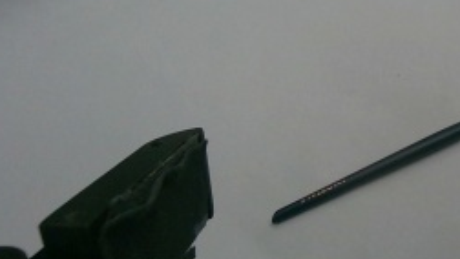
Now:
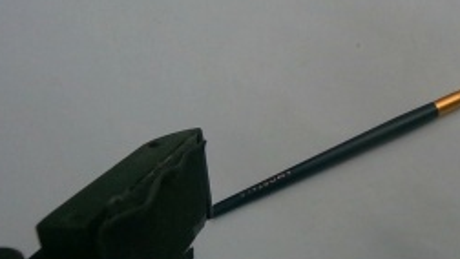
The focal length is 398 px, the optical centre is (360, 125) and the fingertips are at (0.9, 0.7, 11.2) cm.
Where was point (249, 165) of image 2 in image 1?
[306, 177]
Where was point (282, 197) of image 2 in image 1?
[338, 204]
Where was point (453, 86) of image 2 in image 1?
out of view
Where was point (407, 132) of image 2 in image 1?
[448, 145]
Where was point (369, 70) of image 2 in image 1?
[410, 94]
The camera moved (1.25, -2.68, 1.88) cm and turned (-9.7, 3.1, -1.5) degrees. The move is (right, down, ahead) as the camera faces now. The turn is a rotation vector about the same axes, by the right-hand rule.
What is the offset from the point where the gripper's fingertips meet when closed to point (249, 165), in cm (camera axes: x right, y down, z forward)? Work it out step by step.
Same point in image 1: (306, 177)
Lens distortion: small
With the camera's turn undone = (306, 177) rotated by (9.7, -3.1, 1.5) degrees = (284, 108)
Parallax in y = 108 - 165 = -57 px
Pixels from centre = 108 - 125 = -17 px
Depth = (focal length · move down - pixels from centre · move ahead) / parallax = (398 · (-2.68) - (-17) · 1.88) / (-57) = (-1066.64 - (-31.96)) / (-57) = -1034.68 / (-57) = 18.2 cm
Right of the camera = (x - centre x) · depth / focal length = (249 - 360) · 18.2 / 398 = -5.1 cm
Down from the camera = (y - centre y) · depth / focal length = (165 - 125) · 18.2 / 398 = 1.8 cm
Offset = (right, down, depth) - fingertips = (-5.1, 1.8, 18.2) - (0.9, 0.7, 11.2) = (-6.0, 1.1, 7.0) cm
Would the fingertips close on that exact spot? no
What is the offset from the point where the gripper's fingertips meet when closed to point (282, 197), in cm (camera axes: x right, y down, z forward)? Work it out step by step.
Same point in image 1: (338, 204)
Lens distortion: small
With the camera's turn undone = (338, 204) rotated by (9.7, -3.1, 1.5) degrees = (316, 135)
Parallax in y = 135 - 197 = -62 px
Pixels from centre = 135 - 125 = 10 px
Depth = (focal length · move down - pixels from centre · move ahead) / parallax = (398 · (-2.68) - 10 · 1.88) / (-62) = (-1066.64 - 18.8) / (-62) = -1085.44 / (-62) = 17.5 cm
Right of the camera = (x - centre x) · depth / focal length = (282 - 360) · 17.5 / 398 = -3.4 cm
Down from the camera = (y - centre y) · depth / focal length = (197 - 125) · 17.5 / 398 = 3.2 cm
Offset = (right, down, depth) - fingertips = (-3.4, 3.2, 17.5) - (0.9, 0.7, 11.2) = (-4.3, 2.5, 6.3) cm
Would the fingertips close on that exact spot? no
